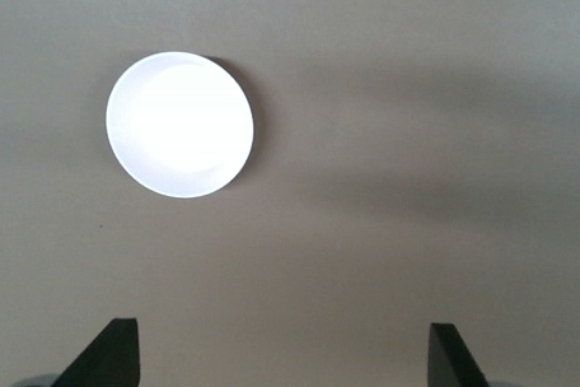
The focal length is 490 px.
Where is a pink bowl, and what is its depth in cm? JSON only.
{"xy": [179, 125], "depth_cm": 44.2}
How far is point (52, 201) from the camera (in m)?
0.47
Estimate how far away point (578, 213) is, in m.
0.46
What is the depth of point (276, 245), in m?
0.47
